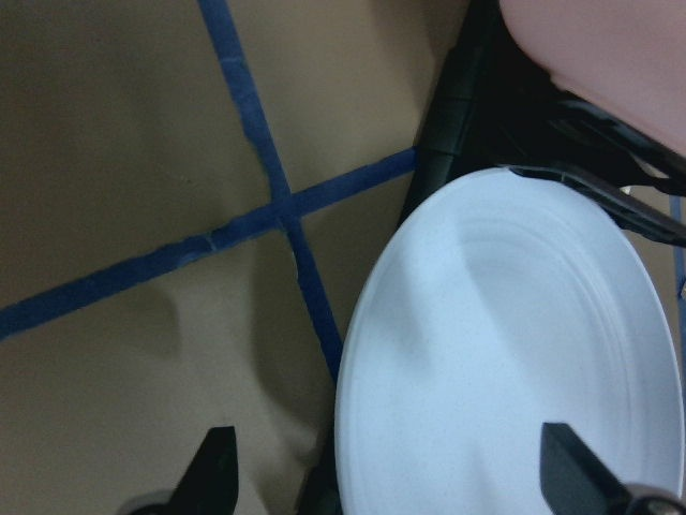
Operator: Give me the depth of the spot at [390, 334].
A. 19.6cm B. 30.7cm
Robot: A
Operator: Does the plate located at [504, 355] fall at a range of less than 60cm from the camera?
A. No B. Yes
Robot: B
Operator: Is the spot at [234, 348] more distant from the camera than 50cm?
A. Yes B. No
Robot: B
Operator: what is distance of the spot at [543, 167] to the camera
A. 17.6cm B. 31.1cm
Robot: A
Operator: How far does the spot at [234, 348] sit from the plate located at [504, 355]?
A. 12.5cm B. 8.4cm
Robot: A
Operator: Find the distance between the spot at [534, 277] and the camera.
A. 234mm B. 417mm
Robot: A
